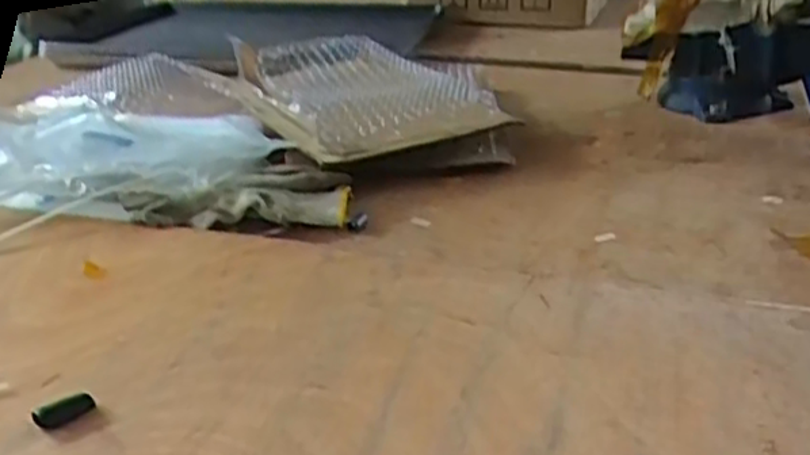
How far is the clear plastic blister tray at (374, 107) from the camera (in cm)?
101.6
